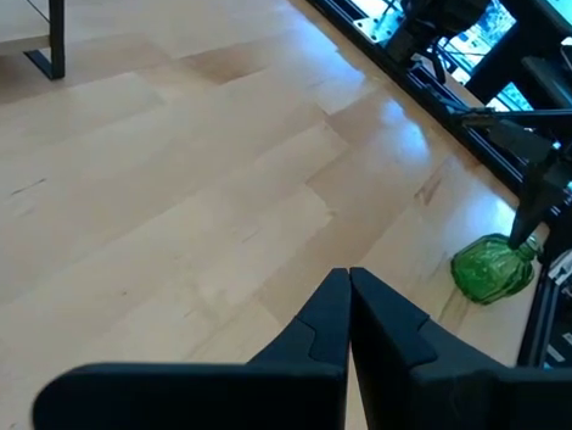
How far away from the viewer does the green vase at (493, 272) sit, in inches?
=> 15.5in
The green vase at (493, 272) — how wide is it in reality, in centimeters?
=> 8.3cm
